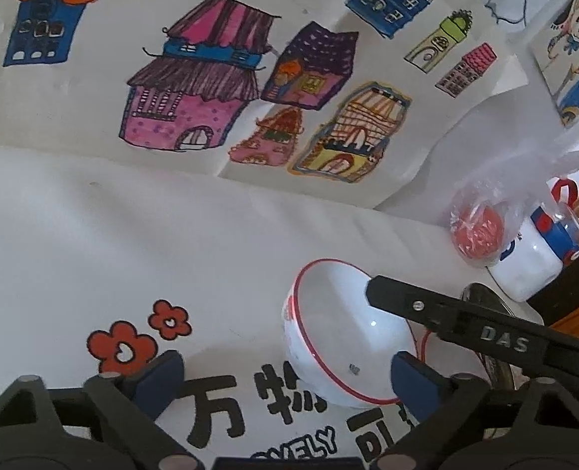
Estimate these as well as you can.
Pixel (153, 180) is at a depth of 0.226 metres.
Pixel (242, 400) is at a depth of 0.164 metres.
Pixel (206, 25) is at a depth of 0.179 metres.
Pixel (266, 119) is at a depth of 0.249 metres.
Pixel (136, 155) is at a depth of 0.224 metres.
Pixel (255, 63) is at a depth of 0.209 metres.
